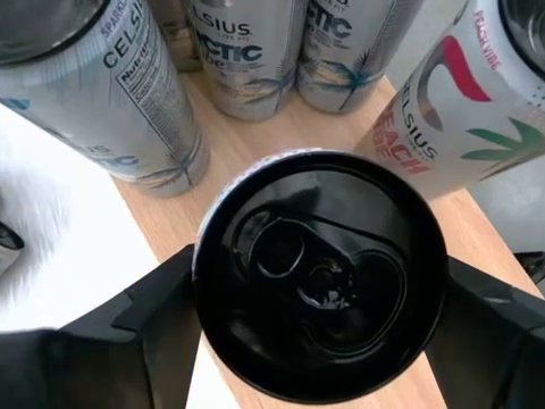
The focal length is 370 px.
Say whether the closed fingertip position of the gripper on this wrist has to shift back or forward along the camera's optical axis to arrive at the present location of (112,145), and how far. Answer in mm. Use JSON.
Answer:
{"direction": "forward", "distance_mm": 28}

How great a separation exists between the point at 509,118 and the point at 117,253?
35.8cm

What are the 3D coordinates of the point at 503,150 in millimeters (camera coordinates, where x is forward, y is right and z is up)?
(119, 75, 18)

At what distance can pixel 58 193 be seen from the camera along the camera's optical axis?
0.381 meters

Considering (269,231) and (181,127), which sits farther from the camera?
(181,127)

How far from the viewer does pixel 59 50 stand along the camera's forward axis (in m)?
0.088

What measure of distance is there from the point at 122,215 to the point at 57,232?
2.66 inches

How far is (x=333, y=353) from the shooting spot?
8.8 cm

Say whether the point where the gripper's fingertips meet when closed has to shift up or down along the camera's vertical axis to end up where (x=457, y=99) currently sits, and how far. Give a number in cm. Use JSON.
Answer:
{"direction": "up", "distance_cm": 5.1}

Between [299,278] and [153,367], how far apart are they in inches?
1.45

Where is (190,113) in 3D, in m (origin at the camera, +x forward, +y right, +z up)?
(0.177, -0.040, 0.044)

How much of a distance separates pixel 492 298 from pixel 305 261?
0.126ft

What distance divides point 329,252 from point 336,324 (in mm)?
17

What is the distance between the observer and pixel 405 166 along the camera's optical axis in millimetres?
167

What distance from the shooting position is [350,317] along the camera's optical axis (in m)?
0.088

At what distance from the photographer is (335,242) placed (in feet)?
0.287

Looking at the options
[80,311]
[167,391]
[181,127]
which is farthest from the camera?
[80,311]

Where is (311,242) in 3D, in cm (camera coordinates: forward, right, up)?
(8.7, 0.9, -0.9)

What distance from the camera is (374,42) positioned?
6.93 inches

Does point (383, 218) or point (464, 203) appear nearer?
point (383, 218)

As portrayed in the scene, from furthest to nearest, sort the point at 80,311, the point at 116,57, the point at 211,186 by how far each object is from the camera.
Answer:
the point at 80,311 > the point at 211,186 > the point at 116,57

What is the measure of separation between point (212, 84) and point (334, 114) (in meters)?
0.086

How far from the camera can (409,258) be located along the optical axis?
0.087 metres

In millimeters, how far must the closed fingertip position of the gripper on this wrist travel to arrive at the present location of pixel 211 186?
142

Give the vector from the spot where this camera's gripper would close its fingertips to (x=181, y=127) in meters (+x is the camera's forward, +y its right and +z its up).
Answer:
(0.057, -0.052, 0.053)

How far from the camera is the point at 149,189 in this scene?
210mm

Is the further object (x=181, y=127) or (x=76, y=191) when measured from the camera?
(x=76, y=191)
